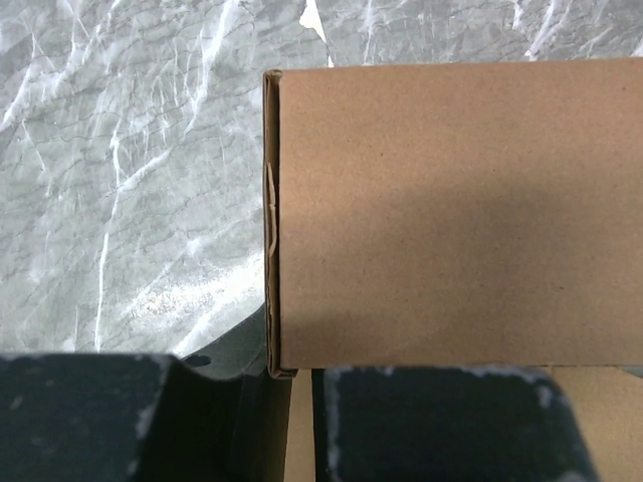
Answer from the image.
Along the viewing direction, how far away is pixel (234, 279)?
a: 8.2 centimetres b: 17.5 centimetres
=> b
Range to pixel (203, 332)?
a: 82.3 centimetres b: 37.7 centimetres c: 17.3 centimetres d: 179.5 centimetres
=> c
distance camera the paper box at (452, 202)
a: 3.8 centimetres b: 7.4 centimetres
=> b
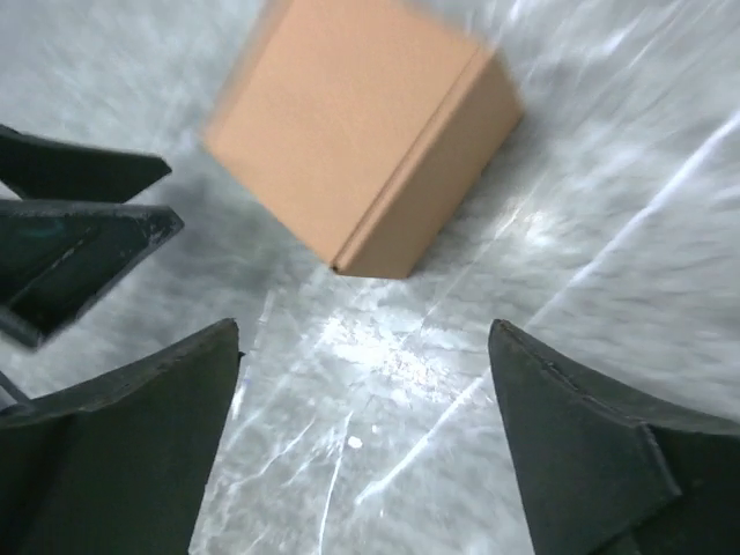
Along the viewing direction, how far away is pixel (638, 57)?
a: 32.6 centimetres b: 19.2 centimetres
=> b
Range to the box at (364, 133)?
a: 8.9 centimetres b: 18.1 centimetres
=> b
distance camera pixel (189, 44)
a: 32.7 centimetres b: 58.9 centimetres
=> a
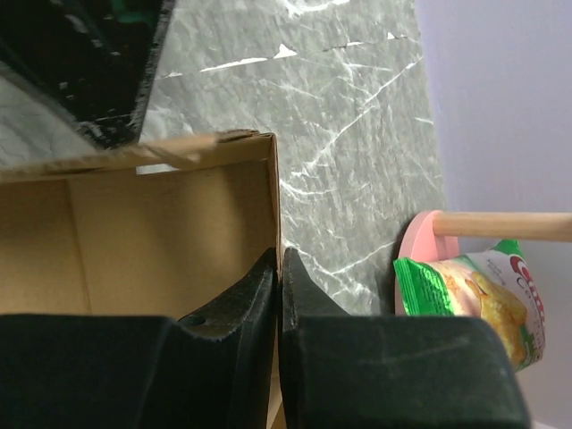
Along the viewing direction, how far away is the cardboard at (161, 241)?
a: 18.0 centimetres b: 39.2 centimetres
=> a
Range to pixel (15, 393)?
a: 3.0 centimetres b: 6.1 centimetres
=> a
distance camera pixel (423, 301)
a: 34.3 centimetres b: 16.3 centimetres
=> a
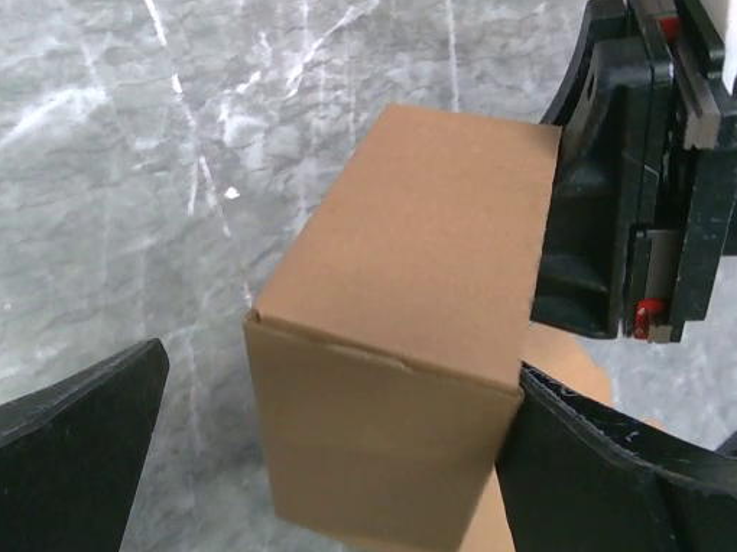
Along the viewing direction, how far away is the half-formed paper box at (389, 301)?
a: 7.5 centimetres b: 4.6 centimetres c: 2.8 centimetres d: 12.3 centimetres
=> d
Range to pixel (520, 250)?
a: 13.7 centimetres b: 8.9 centimetres
=> a
distance camera pixel (672, 369)
a: 26.2 centimetres b: 41.7 centimetres c: 66.5 centimetres d: 16.4 centimetres
=> b
